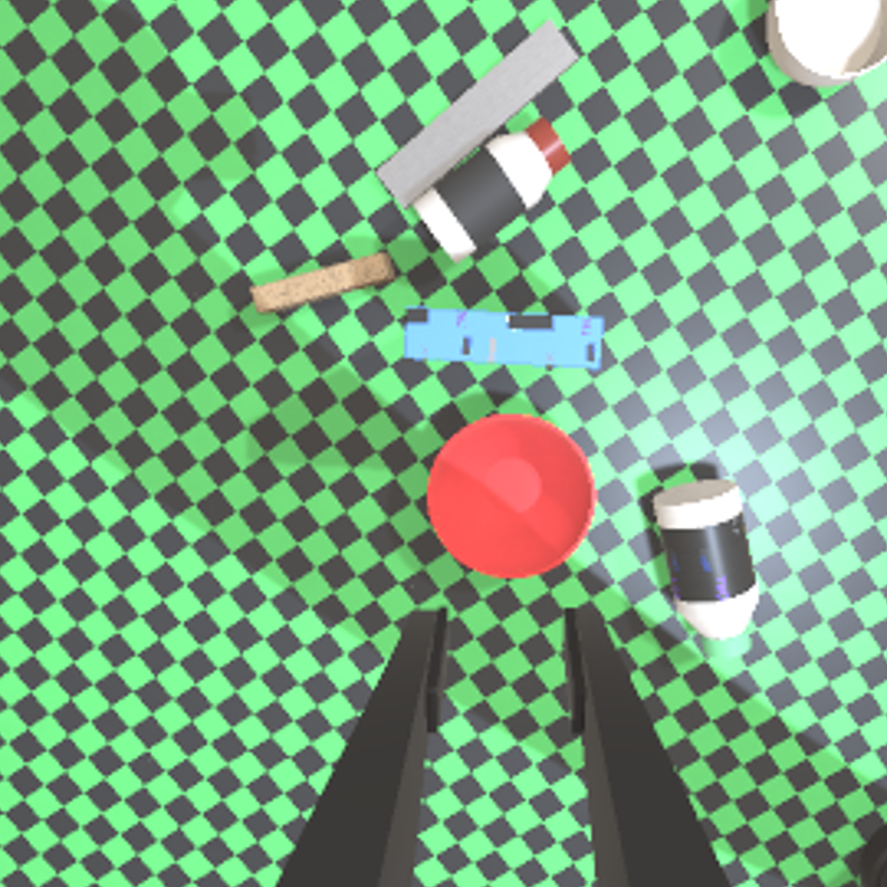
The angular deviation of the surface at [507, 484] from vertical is 90°.
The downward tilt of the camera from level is 79°.
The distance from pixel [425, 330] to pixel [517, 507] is 18.3 cm.
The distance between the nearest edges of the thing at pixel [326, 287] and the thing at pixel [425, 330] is 3.3 cm.
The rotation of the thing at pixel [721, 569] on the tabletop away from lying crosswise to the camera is 75°.
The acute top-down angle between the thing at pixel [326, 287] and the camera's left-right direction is 15°.
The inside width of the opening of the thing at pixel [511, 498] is 9.7 cm.
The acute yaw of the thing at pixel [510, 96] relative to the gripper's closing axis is 39°.
